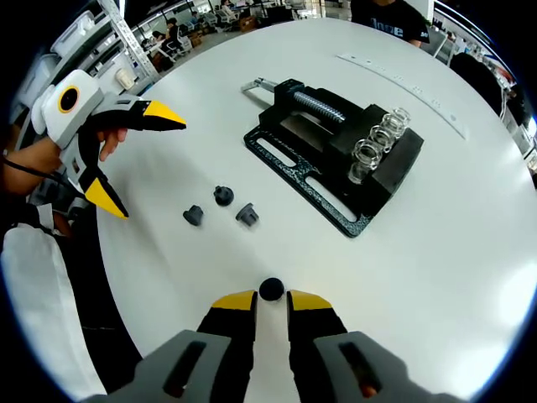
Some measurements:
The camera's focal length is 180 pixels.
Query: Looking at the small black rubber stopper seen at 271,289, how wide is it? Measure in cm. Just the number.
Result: 1.8
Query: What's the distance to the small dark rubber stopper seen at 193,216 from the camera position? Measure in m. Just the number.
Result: 0.154
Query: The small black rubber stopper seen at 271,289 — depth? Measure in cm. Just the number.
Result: 12.3
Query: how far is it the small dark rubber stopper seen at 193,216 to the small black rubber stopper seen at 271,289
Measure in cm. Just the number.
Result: 9.5
